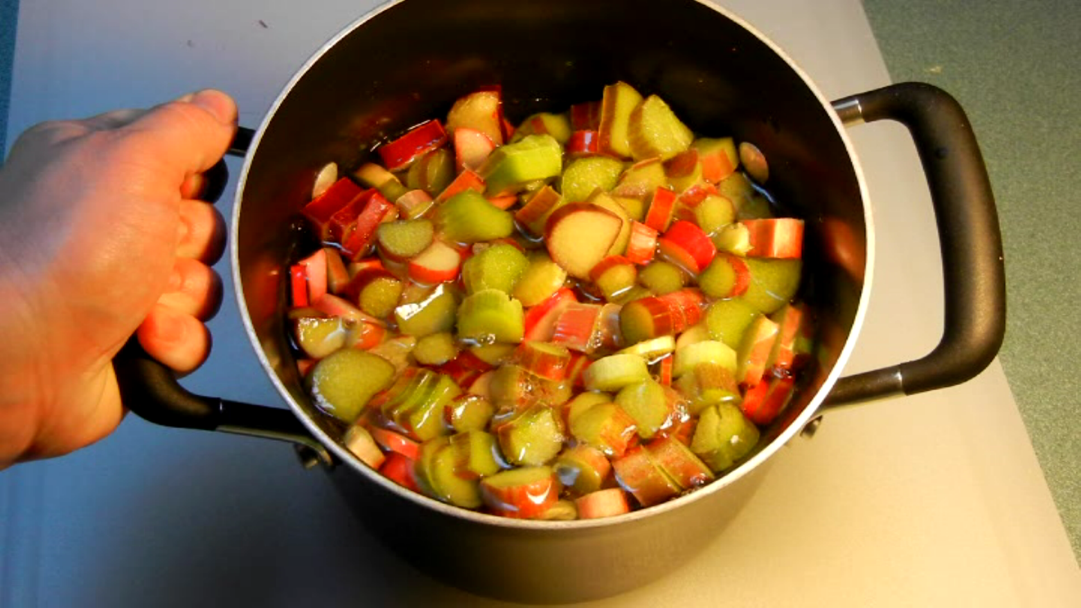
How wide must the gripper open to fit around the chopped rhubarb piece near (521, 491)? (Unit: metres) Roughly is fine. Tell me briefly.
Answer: The chopped rhubarb piece near (521, 491) measures 0.02 meters across.
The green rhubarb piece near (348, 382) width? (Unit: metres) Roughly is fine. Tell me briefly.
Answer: For the green rhubarb piece near (348, 382), the width is 0.03 meters.
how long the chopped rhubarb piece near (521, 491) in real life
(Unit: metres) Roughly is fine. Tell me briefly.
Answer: A ruler laid along the chopped rhubarb piece near (521, 491) would read about 0.03 meters.
